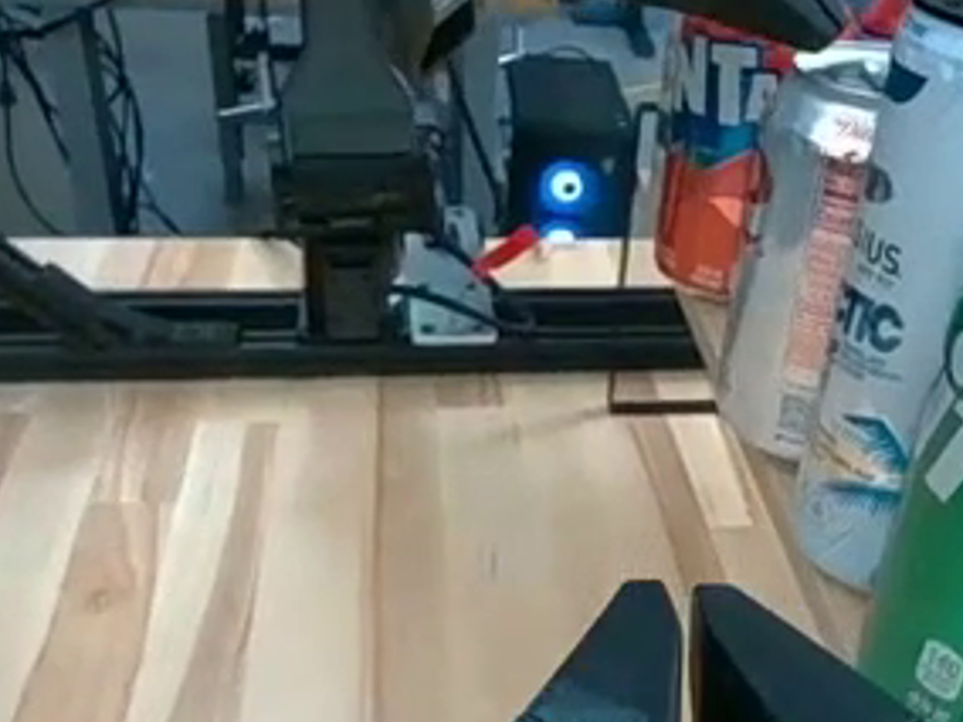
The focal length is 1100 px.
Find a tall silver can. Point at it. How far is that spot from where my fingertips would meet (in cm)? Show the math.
Where the fingertips would meet: at (705, 636), depth ~ 10.9 cm
Tall silver can: at (815, 140), depth ~ 30.2 cm
Ahead = object depth - fingertip depth = 30.2 - 10.9 = 19.3 cm
Right of the fingertips ~ 4.9 cm
Down from the fingertips ~ -10.3 cm
Straight-line distance = sqrt(ahead**2 + right**2 + down**2) = sqrt(19.3**2 + 4.9**2 + (-10.3)**2) = 22.4 cm
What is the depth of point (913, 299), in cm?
25.7
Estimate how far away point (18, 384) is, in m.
0.618
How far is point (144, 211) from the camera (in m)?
1.831
